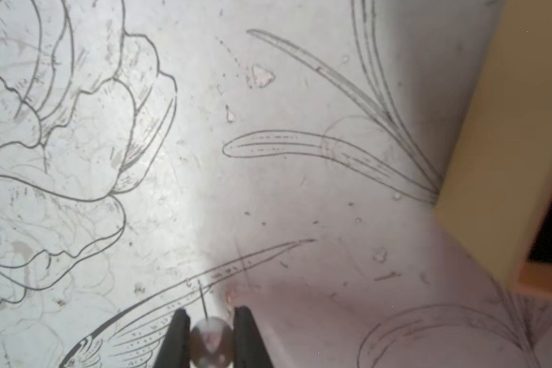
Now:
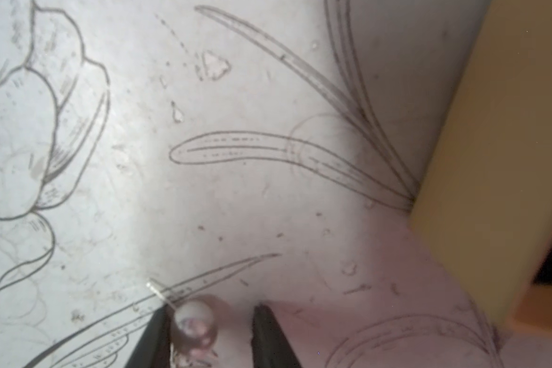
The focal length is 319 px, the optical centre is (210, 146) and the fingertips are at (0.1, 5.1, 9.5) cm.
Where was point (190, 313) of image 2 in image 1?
[235, 292]
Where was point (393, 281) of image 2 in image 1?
[422, 269]
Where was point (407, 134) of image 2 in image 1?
[430, 134]
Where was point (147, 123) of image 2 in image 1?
[205, 123]
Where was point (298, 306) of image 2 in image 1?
[333, 290]
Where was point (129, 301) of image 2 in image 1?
[184, 277]
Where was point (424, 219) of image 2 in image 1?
[446, 207]
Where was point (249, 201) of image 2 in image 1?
[289, 191]
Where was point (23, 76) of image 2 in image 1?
[111, 85]
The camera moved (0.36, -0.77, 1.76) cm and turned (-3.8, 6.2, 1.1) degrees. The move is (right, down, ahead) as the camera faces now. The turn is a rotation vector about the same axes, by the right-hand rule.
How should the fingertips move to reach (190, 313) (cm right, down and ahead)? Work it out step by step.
Same point in image 1: (235, 292)
Lens distortion: small
Corrected for the turn = (235, 292) rotated by (3.8, -6.2, -1.1) degrees = (203, 267)
Shift in y = 267 - 313 = -46 px
Pixels from centre = 267 - 146 = 121 px
Depth = (focal length * move down - pixels from centre * move ahead) / shift = (319 * (-0.77) - 121 * 1.76) / (-46) = (-245.63 - 212.96) / (-46) = -458.59 / (-46) = 10.0 cm
Right of the camera ≈ -0.6 cm
Down from the camera ≈ 4.9 cm
Offset = (right, down, depth) - fingertips = (-0.6, 4.9, 10.0) - (0.1, 5.1, 9.5) = (-0.7, -0.2, 0.5) cm
Between the fingers? yes
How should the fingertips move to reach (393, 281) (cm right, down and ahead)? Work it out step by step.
Same point in image 1: (422, 269)
Lens distortion: small
Corrected for the turn = (422, 269) rotated by (3.8, -6.2, -1.1) degrees = (373, 235)
Shift in y = 235 - 281 = -46 px
Pixels from centre = 235 - 146 = 89 px
Depth = (focal length * move down - pixels from centre * move ahead) / shift = (319 * (-0.77) - 89 * 1.76) / (-46) = (-245.63 - 156.64) / (-46) = -402.27 / (-46) = 8.7 cm
Right of the camera ≈ 5.0 cm
Down from the camera ≈ 3.5 cm
Offset = (right, down, depth) - fingertips = (5.0, 3.5, 8.7) - (0.1, 5.1, 9.5) = (4.9, -1.6, -0.8) cm
Between the fingers? maybe
